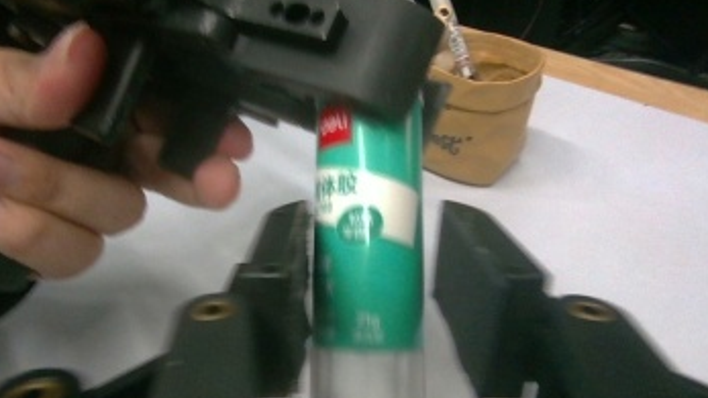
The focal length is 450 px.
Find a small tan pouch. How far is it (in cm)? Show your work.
Location: (476, 143)
Edges: (458, 181), (496, 35)
Apparent size = √((496 - 458)² + (181 - 35)²) = 151 px
Physical size ≈ 10.0 cm
Distance from the camera = focal length × physical size / apparent size = 450 × 10.0 / 151 = 29.8 cm
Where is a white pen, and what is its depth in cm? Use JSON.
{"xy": [464, 60], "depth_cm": 27.7}
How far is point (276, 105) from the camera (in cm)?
14.3
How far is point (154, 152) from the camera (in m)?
0.157
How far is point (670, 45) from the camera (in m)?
1.622
